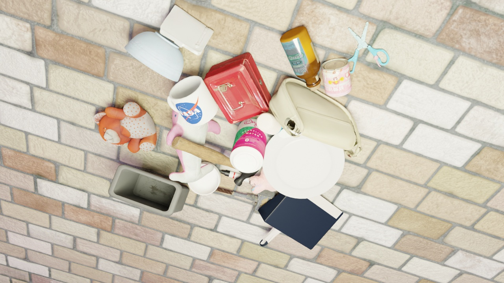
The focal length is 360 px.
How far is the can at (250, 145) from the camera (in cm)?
99.2
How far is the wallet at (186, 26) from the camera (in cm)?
87.9
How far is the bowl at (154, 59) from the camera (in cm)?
88.8
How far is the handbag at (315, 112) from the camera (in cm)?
93.5
